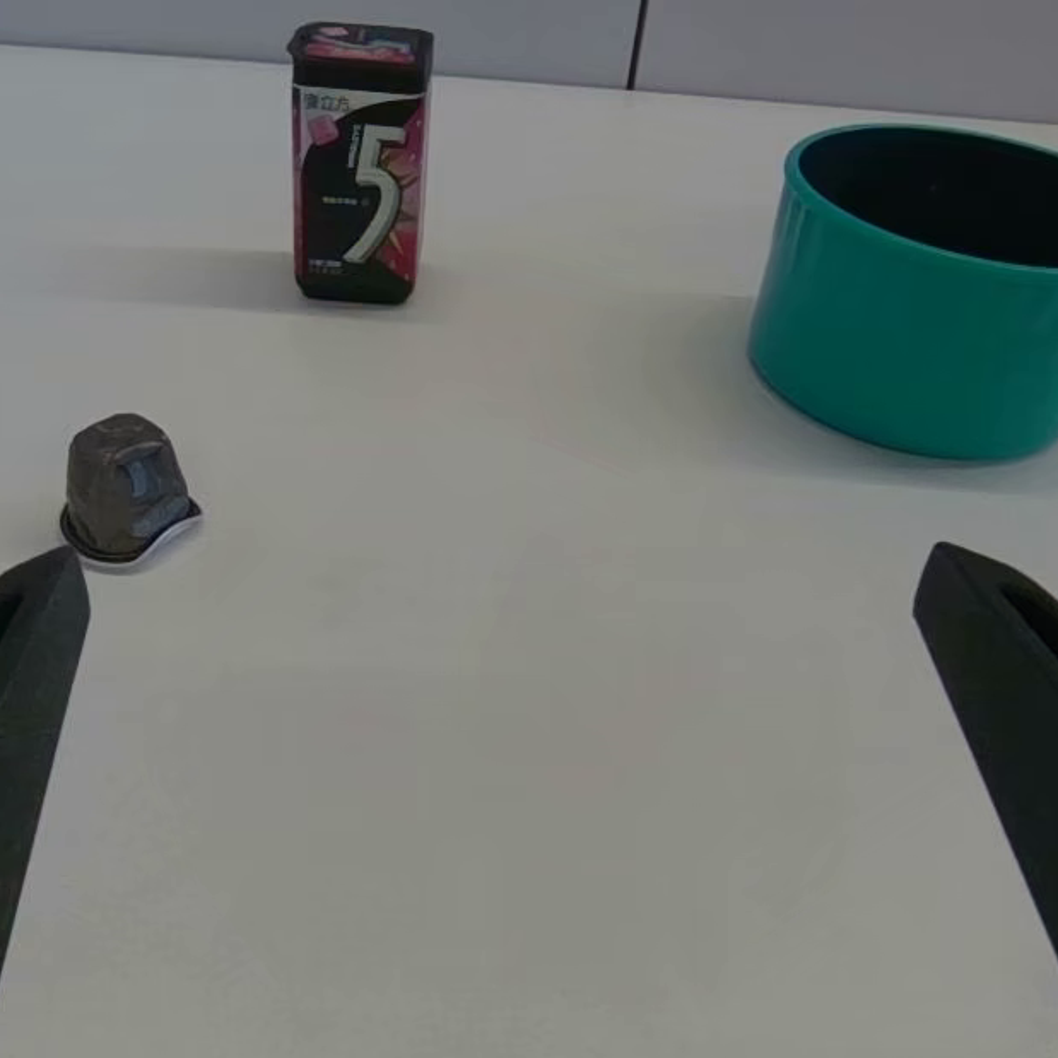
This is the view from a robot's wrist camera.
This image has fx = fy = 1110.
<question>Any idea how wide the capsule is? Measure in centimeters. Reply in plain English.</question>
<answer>3.3 centimeters, roughly.</answer>
